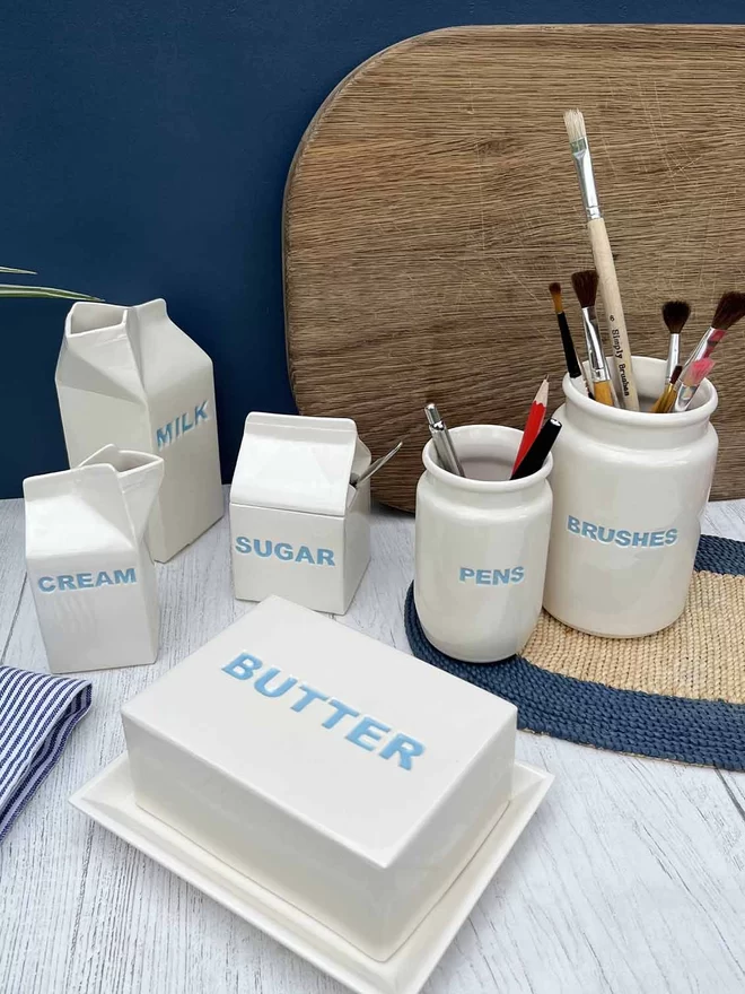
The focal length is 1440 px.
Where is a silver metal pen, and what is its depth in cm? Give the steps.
Position in the image: (443, 442)
Edge pixels: (428, 404), (457, 476)
Size in the image = √((457 - 428)² + (476 - 404)²) = 78 px
Physical size ≈ 3.8 cm
Distance = focal length · physical size / size in the image = 1440 · 3.8 / 78 = 70.2 cm
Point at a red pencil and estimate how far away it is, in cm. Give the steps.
Position in the image: (533, 423)
Edge pixels: (510, 474), (548, 380)
Size in the image = √((548 - 510)² + (474 - 380)²) = 101 px
Physical size ≈ 5.0 cm
Distance = focal length · physical size / size in the image = 1440 · 5.0 / 101 = 71.3 cm
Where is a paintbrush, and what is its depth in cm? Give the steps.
Position in the image: (603, 258)
Edge pixels: (571, 111), (634, 409)
Size in the image = √((634 - 571)² + (409 - 111)²) = 305 px
Physical size ≈ 15.1 cm
Distance = focal length · physical size / size in the image = 1440 · 15.1 / 305 = 71.3 cm
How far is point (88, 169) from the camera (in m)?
0.818
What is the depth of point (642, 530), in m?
0.725
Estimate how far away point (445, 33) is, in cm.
77.6
